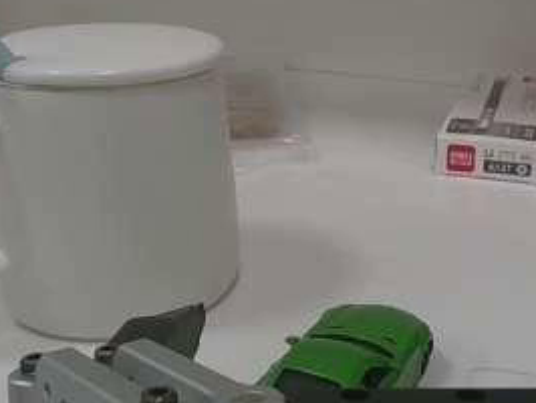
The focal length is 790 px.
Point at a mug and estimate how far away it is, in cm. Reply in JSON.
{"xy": [93, 174], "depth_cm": 25.4}
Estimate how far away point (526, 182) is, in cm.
41.1
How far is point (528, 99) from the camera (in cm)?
48.4
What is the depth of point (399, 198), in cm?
39.4
